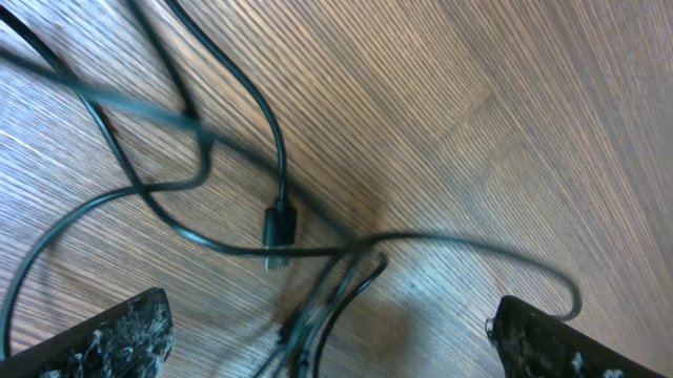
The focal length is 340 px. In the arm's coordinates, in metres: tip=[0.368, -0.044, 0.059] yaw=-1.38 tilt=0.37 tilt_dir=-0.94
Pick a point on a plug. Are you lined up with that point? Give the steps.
Plug: pixel (281, 213)
Where the gripper would land: (284, 219)
Gap right in the picture ≈ -0.001 m
Gap up in the picture ≈ 0.003 m
Picture right, in the arm's axes = (cos(yaw), sin(yaw)) = (cos(-1.38), sin(-1.38)) = (0.190, -0.982)
Picture up, in the arm's axes = (-sin(yaw), cos(yaw)) = (0.982, 0.190)
Move = gap right · picture right + gap up · picture up = -0.001 · (0.190, -0.982) + 0.003 · (0.982, 0.190) = (0.003, 0.002) m
Target = tip + move = (0.368, -0.044) + (0.003, 0.002) = (0.371, -0.042) m
Distance to move = √(0.003² + 0.002²) = 0.004 m
Lined up (within 0.02 m)? 0.004 < 0.02, so yes
